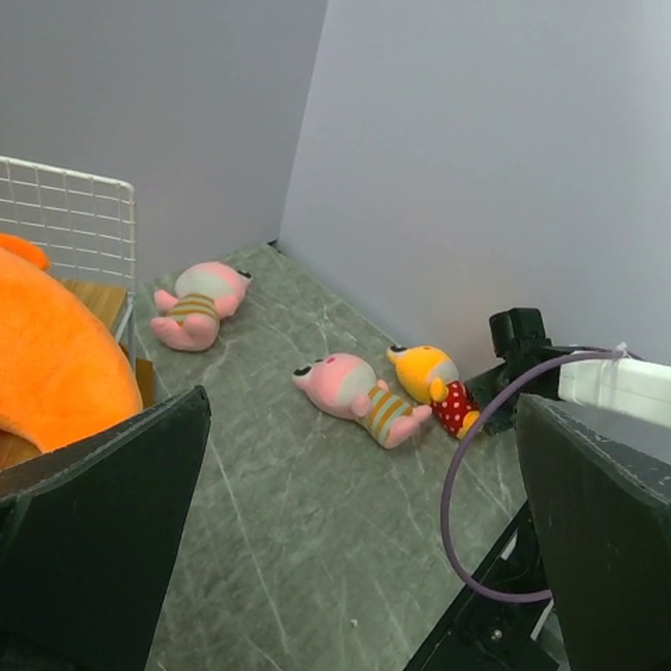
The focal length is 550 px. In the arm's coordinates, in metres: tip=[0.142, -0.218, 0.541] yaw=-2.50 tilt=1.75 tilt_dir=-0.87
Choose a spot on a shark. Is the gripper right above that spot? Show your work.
Shark: pixel (21, 364)
Going straight down, the gripper lands: below the picture
Error right in the picture ≈ -0.118 m
Error up in the picture ≈ 0.049 m
Picture right, in the arm's axes = (cos(yaw), sin(yaw)) = (cos(-2.50), sin(-2.50)) = (-0.801, -0.598)
Picture up, in the arm's axes = (-sin(yaw), cos(yaw)) = (0.598, -0.801)
Move = error right × picture right + error up × picture up = -0.118 × (-0.801, -0.598) + 0.049 × (0.598, -0.801) = (0.124, 0.031) m
Target = tip + move = (0.142, -0.218) + (0.124, 0.031) = (0.266, -0.187) m
Length of the move = √(0.124² + 0.031²) = 0.128 m
Lined up (within 0.02 m)? 0.128 ≥ 0.02, so no
